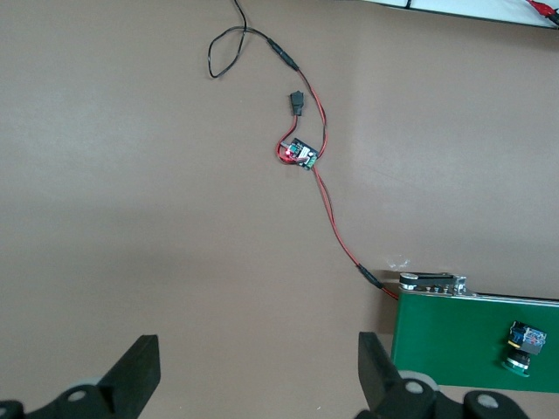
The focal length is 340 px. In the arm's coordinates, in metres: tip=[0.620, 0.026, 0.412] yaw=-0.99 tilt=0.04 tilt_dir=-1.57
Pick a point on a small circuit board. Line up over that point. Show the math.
Small circuit board: at (300, 153)
Going straight down, the gripper lands at: (268, 222)
Error right in the image: about 0.055 m
Error up in the image: about 0.117 m
Image right, in the arm's axes = (cos(yaw), sin(yaw)) = (cos(-0.99), sin(-0.99)) = (0.549, -0.836)
Image up, in the arm's axes = (-sin(yaw), cos(yaw)) = (0.836, 0.549)
Move = error right * image right + error up * image up = 0.055 * (0.549, -0.836) + 0.117 * (0.836, 0.549) = (0.128, 0.018) m
Target = tip + move = (0.620, 0.026) + (0.128, 0.018) = (0.748, 0.044) m
Distance to move = sqrt(0.128^2 + 0.018^2) = 0.129 m
Lined up to begin with (within 0.02 m)? 0.129 >= 0.02, so no
